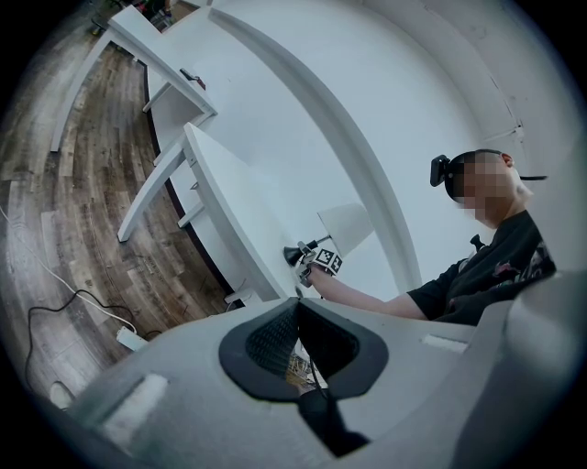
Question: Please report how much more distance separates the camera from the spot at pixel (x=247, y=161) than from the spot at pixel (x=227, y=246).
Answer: 47.2 cm

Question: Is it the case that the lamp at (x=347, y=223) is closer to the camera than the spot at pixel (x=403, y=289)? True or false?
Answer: True

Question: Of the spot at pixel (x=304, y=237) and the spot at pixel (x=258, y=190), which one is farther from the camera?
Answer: The spot at pixel (x=304, y=237)

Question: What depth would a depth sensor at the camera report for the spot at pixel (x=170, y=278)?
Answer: 66.8 cm

